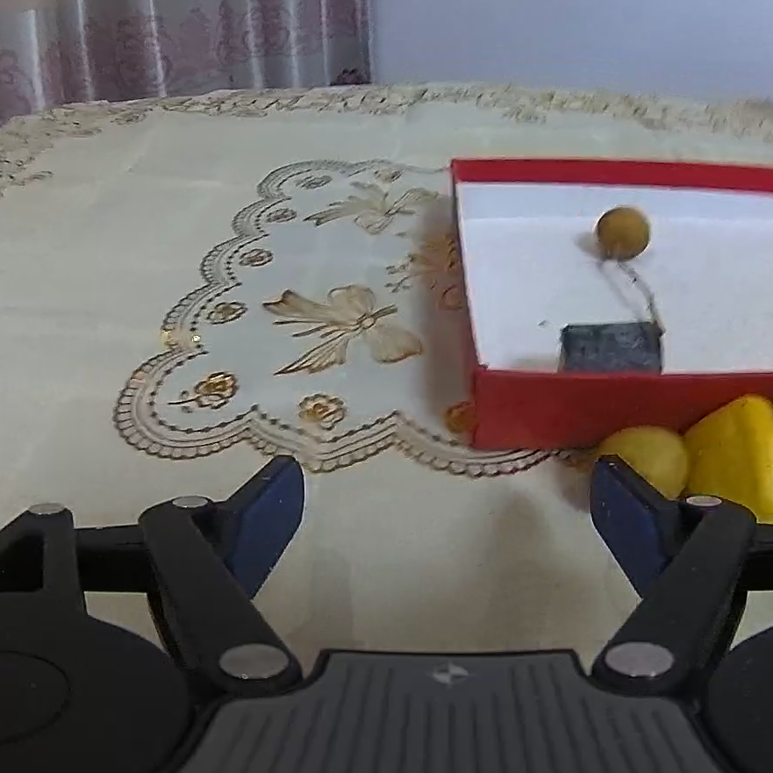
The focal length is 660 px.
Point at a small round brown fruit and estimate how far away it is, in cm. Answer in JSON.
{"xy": [623, 232], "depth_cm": 31.0}
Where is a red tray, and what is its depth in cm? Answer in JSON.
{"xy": [688, 390], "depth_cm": 19.5}
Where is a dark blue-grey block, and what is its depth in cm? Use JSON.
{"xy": [610, 347], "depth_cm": 20.7}
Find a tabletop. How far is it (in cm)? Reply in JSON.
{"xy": [16, 342], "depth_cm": 25.7}
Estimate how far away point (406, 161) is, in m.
0.444
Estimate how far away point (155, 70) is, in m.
0.873
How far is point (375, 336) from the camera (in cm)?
26.8
